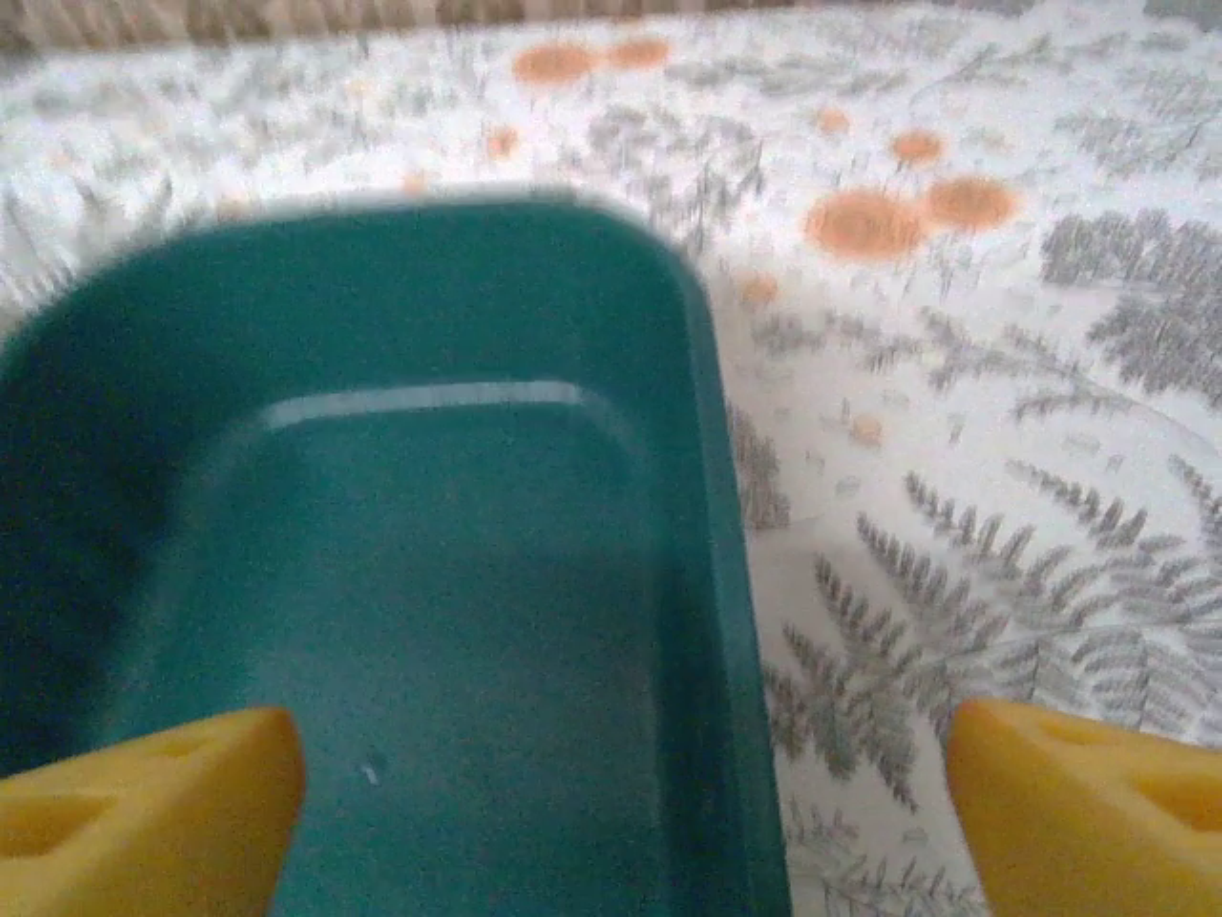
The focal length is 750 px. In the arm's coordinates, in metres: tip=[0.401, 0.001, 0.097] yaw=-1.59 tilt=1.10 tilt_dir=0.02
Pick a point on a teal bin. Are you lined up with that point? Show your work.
Teal bin: pixel (384, 472)
Where the gripper would land if it went straight down: (652, 855)
Offset right in the picture ≈ -0.072 m
Offset up in the picture ≈ 0.101 m
Picture right, in the arm's axes = (cos(yaw), sin(yaw)) = (cos(-1.59), sin(-1.59)) = (-0.019, -1.000)
Picture up, in the arm's axes = (-sin(yaw), cos(yaw)) = (1.000, -0.019)
Move = offset right · picture right + offset up · picture up = -0.072 · (-0.019, -1.000) + 0.101 · (1.000, -0.019) = (0.102, 0.070) m
New position = tip + move = (0.401, 0.001) + (0.102, 0.070) = (0.503, 0.071) m
Distance to move = √(0.102² + 0.070²) = 0.124 m
Lined up (within 0.02 m)? 0.124 ≥ 0.02, so no
